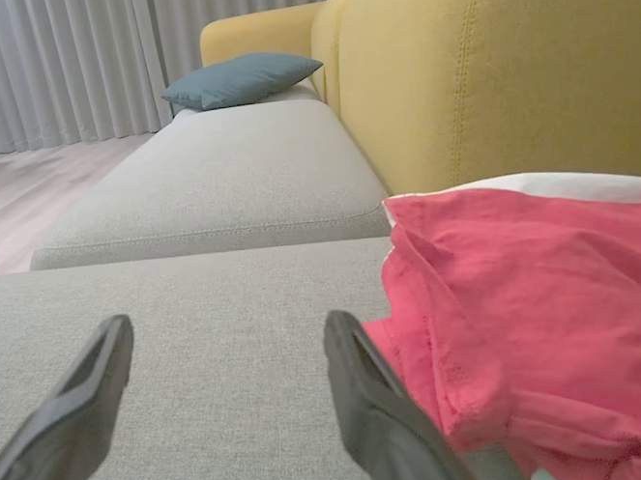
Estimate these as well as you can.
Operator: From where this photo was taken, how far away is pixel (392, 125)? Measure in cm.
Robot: 80.4
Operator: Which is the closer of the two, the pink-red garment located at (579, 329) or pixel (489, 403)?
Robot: pixel (489, 403)
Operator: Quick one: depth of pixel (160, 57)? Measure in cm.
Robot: 360.1
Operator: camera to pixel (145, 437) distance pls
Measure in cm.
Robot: 22.9
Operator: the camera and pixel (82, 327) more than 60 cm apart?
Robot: No
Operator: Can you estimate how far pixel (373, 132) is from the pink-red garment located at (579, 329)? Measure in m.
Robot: 0.801
